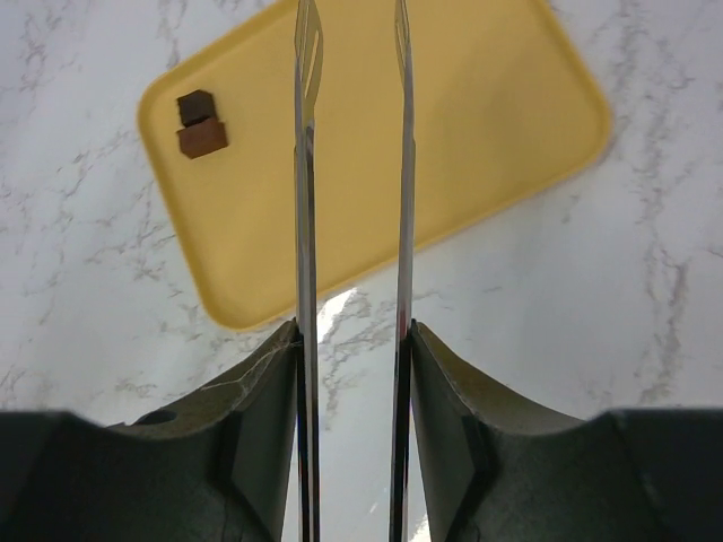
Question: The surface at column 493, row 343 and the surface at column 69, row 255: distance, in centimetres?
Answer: 35.6 centimetres

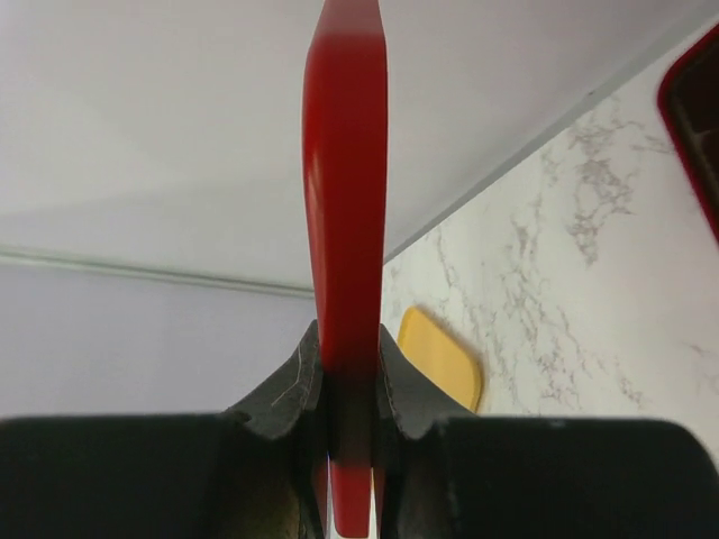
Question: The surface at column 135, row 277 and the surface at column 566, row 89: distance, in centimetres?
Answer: 91.5 centimetres

